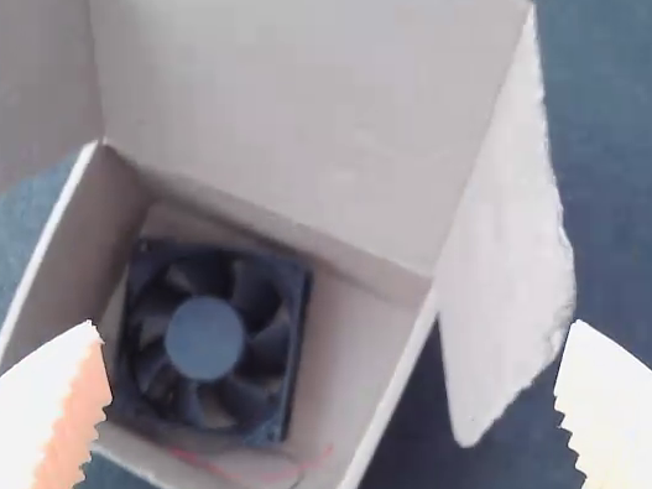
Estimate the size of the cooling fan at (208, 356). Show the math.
True size ~ 9.5 cm
Endpoints: (200, 431), (222, 248)
Apparent size = sqrt((222 - 200)**2 + (431 - 248)**2) = 184 px
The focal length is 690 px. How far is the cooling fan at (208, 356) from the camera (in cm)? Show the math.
Distance = focal length * true size / apparent size = 690 * 9.5 / 184 = 35.6 cm
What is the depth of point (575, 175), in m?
0.375
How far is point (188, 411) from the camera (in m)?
0.328
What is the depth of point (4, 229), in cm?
39.0
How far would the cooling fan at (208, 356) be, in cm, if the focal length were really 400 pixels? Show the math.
Distance = focal length * true size / apparent size = 400 * 9.5 / 184 = 20.7 cm
